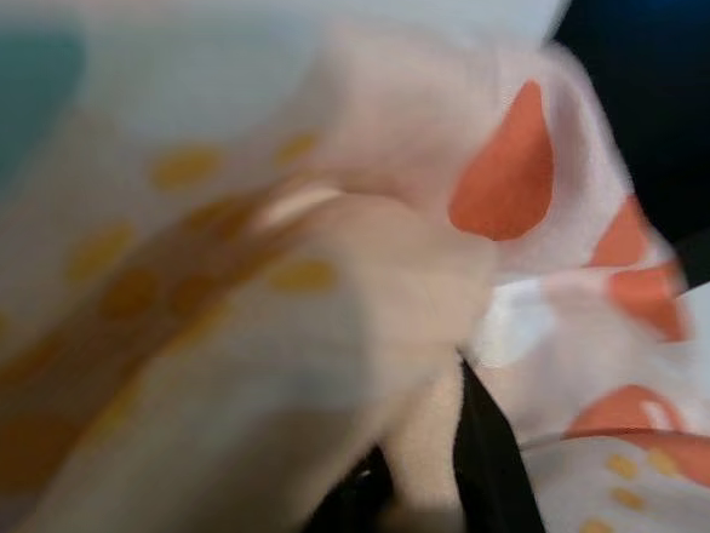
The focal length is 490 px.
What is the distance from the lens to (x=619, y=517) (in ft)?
0.30

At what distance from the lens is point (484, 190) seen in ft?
0.29

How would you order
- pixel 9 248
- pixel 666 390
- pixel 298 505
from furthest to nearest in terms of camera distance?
pixel 666 390 > pixel 9 248 > pixel 298 505

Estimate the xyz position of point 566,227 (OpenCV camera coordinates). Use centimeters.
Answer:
(4.3, -0.8, 10.0)

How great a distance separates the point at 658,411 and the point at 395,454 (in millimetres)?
85

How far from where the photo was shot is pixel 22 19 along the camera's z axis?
90 mm

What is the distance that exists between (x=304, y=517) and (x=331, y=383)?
0.01m

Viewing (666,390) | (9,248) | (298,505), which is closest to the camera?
(298,505)

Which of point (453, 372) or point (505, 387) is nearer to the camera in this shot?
point (453, 372)

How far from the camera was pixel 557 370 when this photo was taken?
4.26 inches

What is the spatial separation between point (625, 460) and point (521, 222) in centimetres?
5.2

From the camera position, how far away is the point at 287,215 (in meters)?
0.07

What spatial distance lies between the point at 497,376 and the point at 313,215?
0.06m

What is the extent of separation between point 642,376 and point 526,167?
0.07 m

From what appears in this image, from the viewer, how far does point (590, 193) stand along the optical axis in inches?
3.75

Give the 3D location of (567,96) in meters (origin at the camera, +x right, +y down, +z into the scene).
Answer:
(0.037, -0.030, 0.085)

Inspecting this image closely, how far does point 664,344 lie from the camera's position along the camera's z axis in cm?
12.6

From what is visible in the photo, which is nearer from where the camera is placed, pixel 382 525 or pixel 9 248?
pixel 382 525

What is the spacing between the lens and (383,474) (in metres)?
0.06

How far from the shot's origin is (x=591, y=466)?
9.7cm

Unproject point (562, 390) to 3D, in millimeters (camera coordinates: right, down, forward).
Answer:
(45, 27, 107)

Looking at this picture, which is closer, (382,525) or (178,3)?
(382,525)
